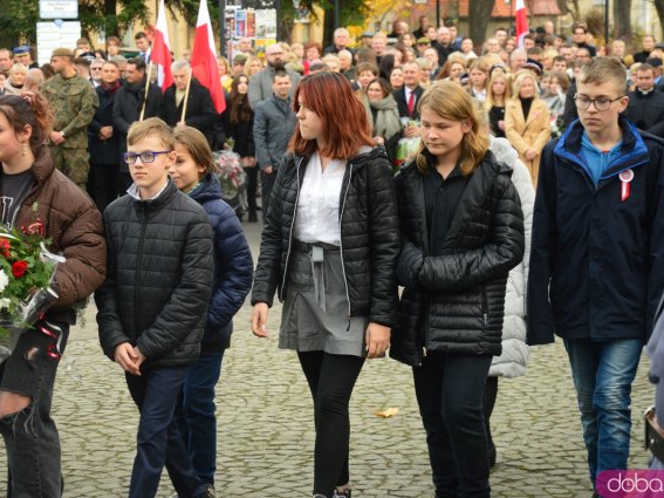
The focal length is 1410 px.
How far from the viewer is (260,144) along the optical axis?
16.3 metres

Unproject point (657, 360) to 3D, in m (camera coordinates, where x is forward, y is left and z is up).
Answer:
(3.44, -0.79, -0.27)

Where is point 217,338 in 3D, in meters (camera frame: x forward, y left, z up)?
(6.13, 0.50, -0.39)

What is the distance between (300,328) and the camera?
18.8 ft

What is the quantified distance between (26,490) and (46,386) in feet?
1.34

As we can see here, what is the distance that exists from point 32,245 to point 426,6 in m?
64.3

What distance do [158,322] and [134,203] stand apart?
1.68 feet

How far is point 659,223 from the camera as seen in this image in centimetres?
580

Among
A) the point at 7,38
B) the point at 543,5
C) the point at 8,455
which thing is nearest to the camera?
the point at 8,455

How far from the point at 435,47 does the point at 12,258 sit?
23.1 metres

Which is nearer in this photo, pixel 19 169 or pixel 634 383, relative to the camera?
pixel 19 169

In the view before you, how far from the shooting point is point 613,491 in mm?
4675

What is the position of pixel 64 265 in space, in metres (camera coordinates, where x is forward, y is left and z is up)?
(5.39, 1.02, -0.06)

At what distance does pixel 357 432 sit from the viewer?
24.3 feet

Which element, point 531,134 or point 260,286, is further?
point 531,134

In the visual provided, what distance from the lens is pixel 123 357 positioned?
5514 mm

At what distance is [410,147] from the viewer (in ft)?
53.1

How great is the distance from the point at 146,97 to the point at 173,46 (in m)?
44.2

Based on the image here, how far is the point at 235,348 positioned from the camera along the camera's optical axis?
982 cm

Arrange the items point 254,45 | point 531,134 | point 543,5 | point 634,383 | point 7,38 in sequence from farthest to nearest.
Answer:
point 543,5
point 7,38
point 254,45
point 531,134
point 634,383

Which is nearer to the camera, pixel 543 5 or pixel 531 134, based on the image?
pixel 531 134

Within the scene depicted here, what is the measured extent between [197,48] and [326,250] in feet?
37.8

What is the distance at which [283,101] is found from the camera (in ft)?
53.8
